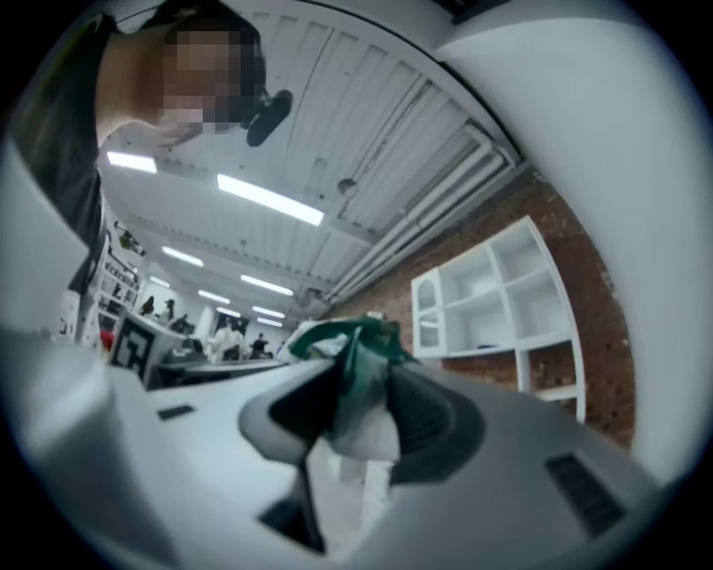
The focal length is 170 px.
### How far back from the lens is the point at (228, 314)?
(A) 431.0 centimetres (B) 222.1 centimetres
A

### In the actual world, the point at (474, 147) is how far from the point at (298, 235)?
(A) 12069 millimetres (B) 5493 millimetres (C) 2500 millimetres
C

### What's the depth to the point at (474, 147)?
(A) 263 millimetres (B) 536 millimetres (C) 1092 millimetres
C

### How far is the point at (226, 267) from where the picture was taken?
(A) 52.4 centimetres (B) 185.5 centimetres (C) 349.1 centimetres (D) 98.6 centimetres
C

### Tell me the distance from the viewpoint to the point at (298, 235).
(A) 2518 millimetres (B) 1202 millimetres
A

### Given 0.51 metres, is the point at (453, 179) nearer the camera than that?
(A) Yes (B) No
B

